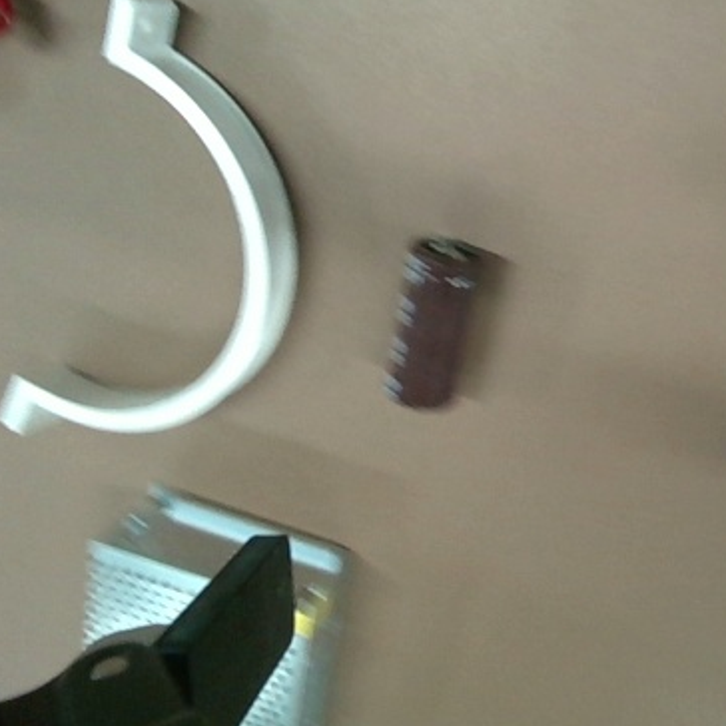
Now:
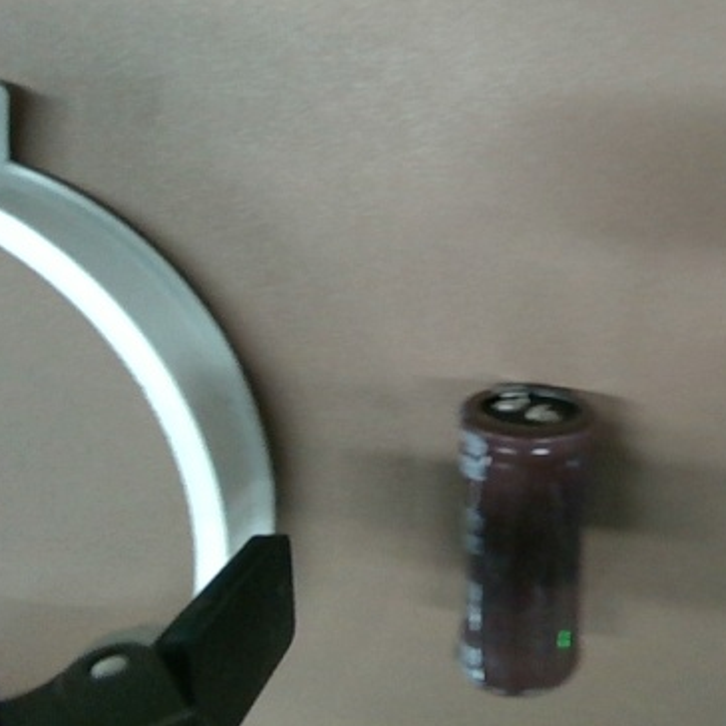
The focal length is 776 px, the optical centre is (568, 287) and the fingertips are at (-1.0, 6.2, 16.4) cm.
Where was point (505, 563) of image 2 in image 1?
[419, 334]
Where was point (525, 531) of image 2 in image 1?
[434, 318]
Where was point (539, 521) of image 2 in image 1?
[443, 314]
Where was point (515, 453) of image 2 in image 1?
[437, 274]
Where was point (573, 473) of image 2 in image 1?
[467, 291]
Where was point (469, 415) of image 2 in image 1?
[416, 247]
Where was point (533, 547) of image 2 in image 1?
[436, 326]
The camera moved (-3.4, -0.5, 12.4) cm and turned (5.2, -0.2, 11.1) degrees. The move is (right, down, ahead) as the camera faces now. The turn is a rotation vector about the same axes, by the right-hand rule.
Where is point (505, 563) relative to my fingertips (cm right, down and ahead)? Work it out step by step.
Same point in image 1: (419, 334)
Lens distortion: small
Without the rotation = (419, 334) rotated by (-5.2, 0.2, -11.1) degrees = (439, 433)
Parallax in y = 433 − 563 = -130 px
Pixels from centre = 433 − 287 = 146 px
Depth = (focal length × move down − pixels from centre × move ahead) / parallax = (776 × (-0.5) − 146 × 12.4) / (-130) = (-388 − 1810.4) / (-130) = -2198.4 / (-130) = 16.9 cm
Right of the camera = (x − centre x) × depth / focal length = (505 − 568) × 16.9 / 776 = -1.4 cm
Down from the camera = (y − centre y) × depth / focal length = (563 − 287) × 16.9 / 776 = 6.0 cm
From the fingertips = (right, down, depth) − fingertips = (-1.4, 6.0, 16.9) − (-1.0, 6.2, 16.4) = (-0.4, -0.2, 0.5) cm
Would closing now pinch that exact spot? yes
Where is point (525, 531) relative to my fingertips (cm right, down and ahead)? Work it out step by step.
Same point in image 1: (434, 318)
Lens distortion: small
Without the rotation = (434, 318) rotated by (-5.2, 0.2, -11.1) degrees = (451, 414)
Parallax in y = 414 − 531 = -117 px
Pixels from centre = 414 − 287 = 127 px
Depth = (focal length × move down − pixels from centre × move ahead) / parallax = (776 × (-0.5) − 127 × 12.4) / (-117) = (-388 − 1574.8) / (-117) = -1962.8 / (-117) = 16.8 cm
Right of the camera = (x − centre x) × depth / focal length = (525 − 568) × 16.8 / 776 = -0.9 cm
Down from the camera = (y − centre y) × depth / focal length = (531 − 287) × 16.8 / 776 = 5.3 cm
From the fingertips = (right, down, depth) − fingertips = (-0.9, 5.3, 16.8) − (-1.0, 6.2, 16.4) = (0.1, -0.9, 0.4) cm
Would closing now pinch that exact spot? yes
